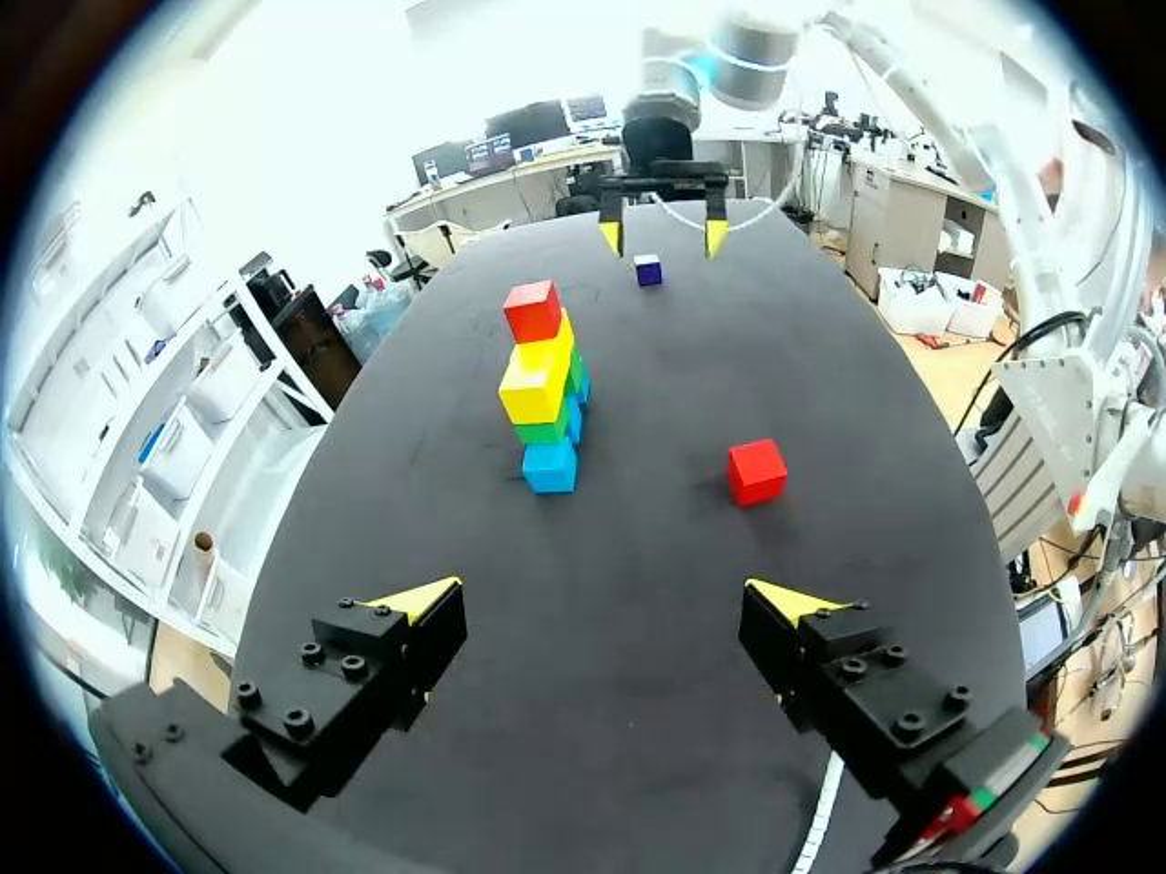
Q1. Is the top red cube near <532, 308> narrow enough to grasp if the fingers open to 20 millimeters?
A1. no

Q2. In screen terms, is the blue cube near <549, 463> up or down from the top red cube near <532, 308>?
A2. down

